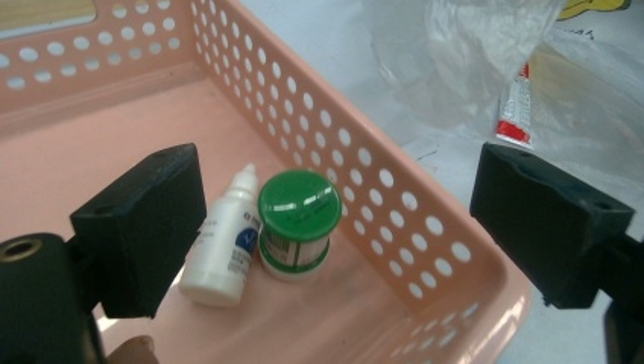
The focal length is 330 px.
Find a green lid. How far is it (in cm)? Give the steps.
Position in the image: (298, 220)
Endpoints: (258, 206), (340, 206)
Span in pixels = 340 - 258 = 82 px
Physical span ≈ 3.8 cm
Distance from the camera = focal length * physical span / span in pixels = 330 * 3.8 / 82 = 15.3 cm
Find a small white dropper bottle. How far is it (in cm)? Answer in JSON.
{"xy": [222, 241], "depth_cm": 16.3}
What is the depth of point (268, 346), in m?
0.169
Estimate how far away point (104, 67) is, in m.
0.239
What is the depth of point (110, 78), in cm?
24.5
